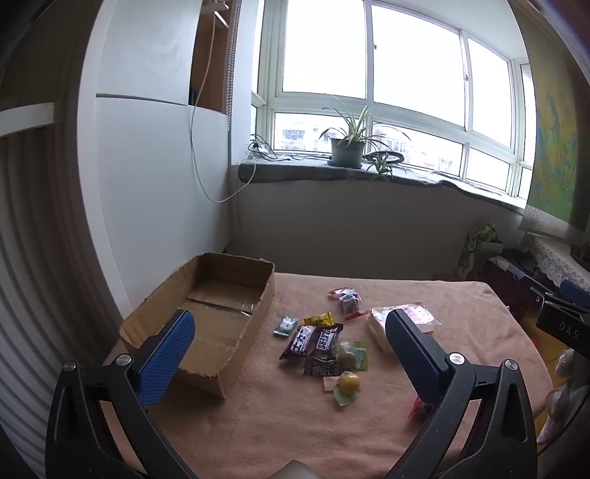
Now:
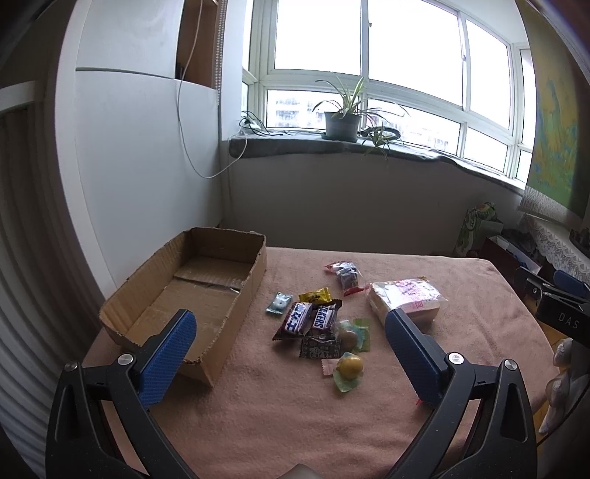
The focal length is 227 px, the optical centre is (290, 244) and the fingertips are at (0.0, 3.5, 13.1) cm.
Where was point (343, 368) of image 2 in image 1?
[342, 384]
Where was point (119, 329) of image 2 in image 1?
[136, 343]
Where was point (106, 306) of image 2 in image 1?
[125, 324]
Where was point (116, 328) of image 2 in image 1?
[133, 343]
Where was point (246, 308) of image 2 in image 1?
[255, 330]
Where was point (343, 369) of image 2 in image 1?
[342, 385]
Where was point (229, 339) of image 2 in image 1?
[240, 357]
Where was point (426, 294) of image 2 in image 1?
[421, 319]
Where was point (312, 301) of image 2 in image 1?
[316, 324]
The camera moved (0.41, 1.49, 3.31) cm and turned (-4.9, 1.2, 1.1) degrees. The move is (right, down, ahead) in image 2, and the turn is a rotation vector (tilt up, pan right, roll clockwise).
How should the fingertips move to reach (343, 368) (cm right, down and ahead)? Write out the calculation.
In image 1: (342, 384)
Lens distortion: too large to triangulate
Depth by eye ≈ 22.3 cm
Right of the camera ≈ 5.9 cm
Down from the camera ≈ 13.9 cm
From the fingertips = (right, down, depth) - fingertips = (5.9, 13.9, 22.3) - (0.0, 3.5, 13.1) = (5.9, 10.4, 9.2) cm
Is that point where the fingertips would close? no
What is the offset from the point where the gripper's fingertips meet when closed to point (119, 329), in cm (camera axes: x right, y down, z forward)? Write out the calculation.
In image 1: (136, 343)
Lens distortion: too large to triangulate
Depth by eye ≈ 23.1 cm
Right of the camera ≈ -23.6 cm
Down from the camera ≈ 11.7 cm
From the fingertips = (right, down, depth) - fingertips = (-23.6, 11.7, 23.1) - (0.0, 3.5, 13.1) = (-23.6, 8.2, 10.0) cm
Is that point where the fingertips would close? no
